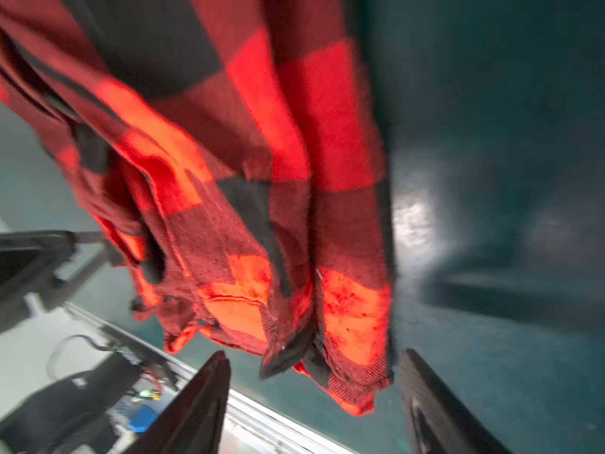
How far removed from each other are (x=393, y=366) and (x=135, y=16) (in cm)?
17.7

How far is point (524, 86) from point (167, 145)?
0.114 meters

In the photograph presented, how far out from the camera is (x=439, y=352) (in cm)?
11.7

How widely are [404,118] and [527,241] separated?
5.2cm

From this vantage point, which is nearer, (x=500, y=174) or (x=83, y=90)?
(x=500, y=174)

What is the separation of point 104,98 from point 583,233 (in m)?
0.167

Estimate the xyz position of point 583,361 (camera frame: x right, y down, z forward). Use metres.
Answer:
(0.097, 0.044, 0.087)

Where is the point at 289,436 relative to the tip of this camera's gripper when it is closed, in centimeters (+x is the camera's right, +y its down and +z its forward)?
(-1.4, 15.8, 17.7)

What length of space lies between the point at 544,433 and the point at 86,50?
9.26 inches

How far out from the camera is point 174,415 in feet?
0.209

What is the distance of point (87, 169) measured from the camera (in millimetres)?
128

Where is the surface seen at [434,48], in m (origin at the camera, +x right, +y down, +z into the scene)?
(0.035, -0.045, 0.066)

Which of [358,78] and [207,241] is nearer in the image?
[358,78]

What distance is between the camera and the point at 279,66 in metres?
0.073

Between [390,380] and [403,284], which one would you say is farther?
[390,380]

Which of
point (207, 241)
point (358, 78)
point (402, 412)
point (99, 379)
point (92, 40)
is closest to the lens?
point (358, 78)

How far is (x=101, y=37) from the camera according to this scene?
9.0 cm

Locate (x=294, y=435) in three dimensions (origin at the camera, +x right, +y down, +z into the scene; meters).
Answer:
(-0.008, 0.198, 0.264)

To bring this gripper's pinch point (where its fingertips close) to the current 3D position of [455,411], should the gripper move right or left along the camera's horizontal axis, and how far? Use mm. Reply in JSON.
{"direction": "right", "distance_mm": 42}

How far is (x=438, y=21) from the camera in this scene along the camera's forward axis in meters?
0.063

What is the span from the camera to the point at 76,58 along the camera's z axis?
9.5 cm

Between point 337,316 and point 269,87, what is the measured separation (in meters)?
0.089

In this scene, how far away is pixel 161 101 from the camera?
0.303 feet

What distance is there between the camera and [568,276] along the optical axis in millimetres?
77

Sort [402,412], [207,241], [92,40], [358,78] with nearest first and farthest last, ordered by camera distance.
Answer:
[358,78], [92,40], [207,241], [402,412]

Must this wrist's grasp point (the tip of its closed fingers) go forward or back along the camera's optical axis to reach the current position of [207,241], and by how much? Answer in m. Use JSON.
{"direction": "forward", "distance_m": 0.032}

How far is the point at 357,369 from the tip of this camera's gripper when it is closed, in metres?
0.039
